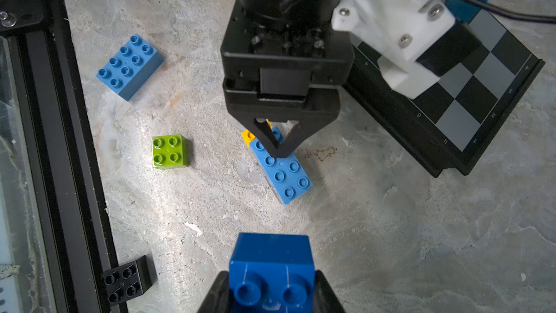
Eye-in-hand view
**Question:** sideways offset the chequered board at pixel (470, 103) vs gripper
(A) 23.2 cm left
(B) 23.2 cm right
**Answer:** B

**Question:** How much farther forward along the gripper's pointing direction is the chequered board at pixel (470, 103) than the fingertips?
(A) 18.6 cm
(B) 7.5 cm
(C) 11.8 cm
**Answer:** A

**Question:** What planar move lines the claw up with the dark blue square lego brick at pixel (272, 269), no forward motion?
(A) 0.1 cm right / 2.1 cm down
(B) 0.1 cm right / 2.1 cm up
**Answer:** B

**Question:** How far is the dark blue square lego brick at pixel (272, 269) from me, looking through this camera?
(A) 7.6 cm
(B) 32.5 cm
(C) 15.8 cm
**Answer:** A

